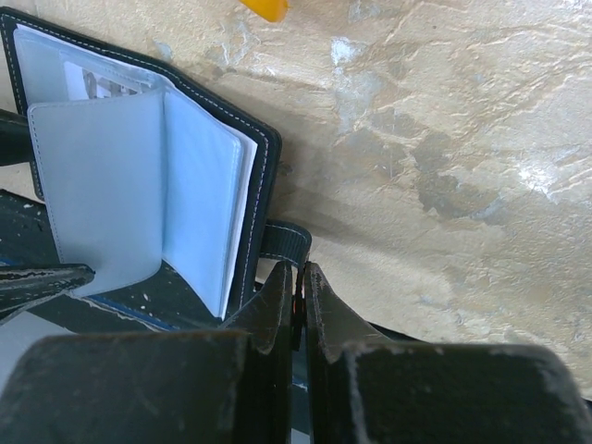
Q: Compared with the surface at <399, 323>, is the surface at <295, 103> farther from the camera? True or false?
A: False
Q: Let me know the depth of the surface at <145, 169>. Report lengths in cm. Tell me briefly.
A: Depth: 15.3 centimeters.
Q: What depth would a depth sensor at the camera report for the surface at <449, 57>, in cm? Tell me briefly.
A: Maybe 12.0 centimeters.
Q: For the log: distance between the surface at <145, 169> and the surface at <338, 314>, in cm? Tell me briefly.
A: Roughly 10.8 centimeters.
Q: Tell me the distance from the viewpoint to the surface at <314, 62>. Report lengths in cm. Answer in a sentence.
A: It's about 13.4 centimeters away.
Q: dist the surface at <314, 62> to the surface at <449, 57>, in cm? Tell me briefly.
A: Roughly 4.7 centimeters in a straight line.
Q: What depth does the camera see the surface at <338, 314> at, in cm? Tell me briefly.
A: Around 9.0 centimeters.
